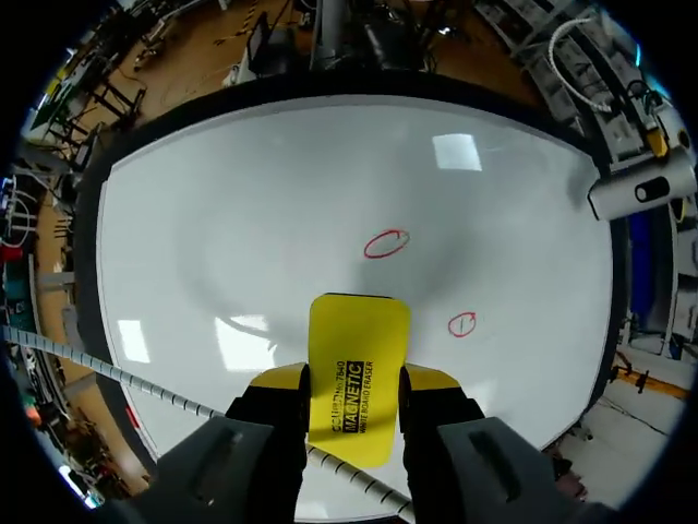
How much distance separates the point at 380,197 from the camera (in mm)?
195

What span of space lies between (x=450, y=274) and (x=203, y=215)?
24.1 cm

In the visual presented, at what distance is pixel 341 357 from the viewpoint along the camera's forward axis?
96mm

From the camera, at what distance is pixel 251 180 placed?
184 millimetres

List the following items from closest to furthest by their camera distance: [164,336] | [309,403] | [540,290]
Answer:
[309,403] → [164,336] → [540,290]

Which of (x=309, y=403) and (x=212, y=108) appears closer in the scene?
(x=309, y=403)

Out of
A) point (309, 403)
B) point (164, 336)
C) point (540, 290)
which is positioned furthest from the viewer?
point (540, 290)

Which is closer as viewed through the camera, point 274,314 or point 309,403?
point 309,403

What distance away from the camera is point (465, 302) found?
8.01 inches

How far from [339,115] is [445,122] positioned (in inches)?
4.49

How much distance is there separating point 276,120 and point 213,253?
143 millimetres

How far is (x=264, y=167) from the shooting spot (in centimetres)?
18.5

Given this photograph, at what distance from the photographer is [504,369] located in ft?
0.691

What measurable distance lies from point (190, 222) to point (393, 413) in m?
0.228

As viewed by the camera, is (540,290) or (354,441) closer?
(354,441)

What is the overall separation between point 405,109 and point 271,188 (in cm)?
15.9

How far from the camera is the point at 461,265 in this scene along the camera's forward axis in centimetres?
20.3

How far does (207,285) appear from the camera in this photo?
0.595 feet

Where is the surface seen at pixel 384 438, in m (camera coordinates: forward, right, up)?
(0.091, 0.015, -0.085)

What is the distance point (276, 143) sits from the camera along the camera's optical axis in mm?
186

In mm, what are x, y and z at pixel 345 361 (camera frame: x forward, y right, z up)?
(96, -4, -42)

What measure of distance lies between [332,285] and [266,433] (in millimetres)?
146

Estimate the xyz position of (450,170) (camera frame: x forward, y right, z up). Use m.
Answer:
(0.201, 0.096, 0.096)
